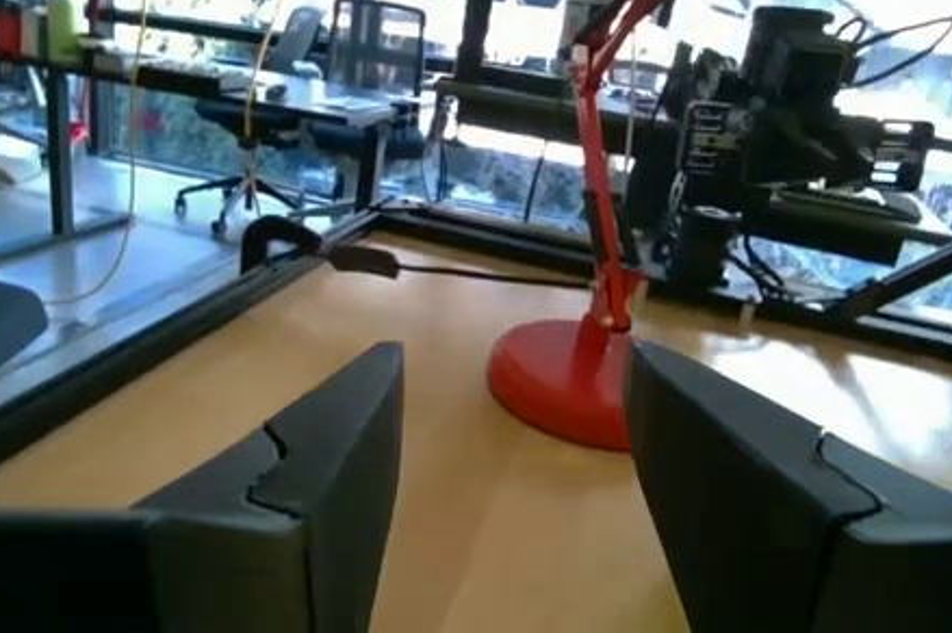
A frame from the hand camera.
required lateral move for the red desk lamp located at <564, 384> ... right
the red desk lamp located at <564, 384> approach depth from fingertips (inches) ... 12.6
